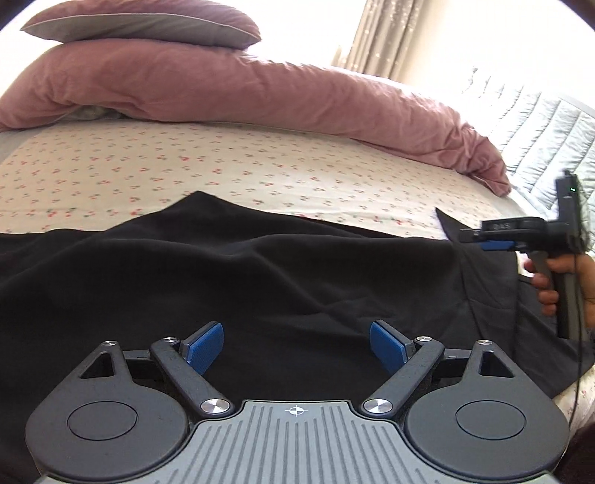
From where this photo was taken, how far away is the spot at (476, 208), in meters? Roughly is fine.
approx. 0.59 m
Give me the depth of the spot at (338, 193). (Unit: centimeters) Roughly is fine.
approx. 40 cm
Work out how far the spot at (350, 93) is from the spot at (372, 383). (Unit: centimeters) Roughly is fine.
approx. 62 cm
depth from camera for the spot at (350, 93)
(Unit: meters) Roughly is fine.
approx. 0.57 m
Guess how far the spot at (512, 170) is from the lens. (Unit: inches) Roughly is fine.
approx. 40 in
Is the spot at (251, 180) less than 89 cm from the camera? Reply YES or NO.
YES
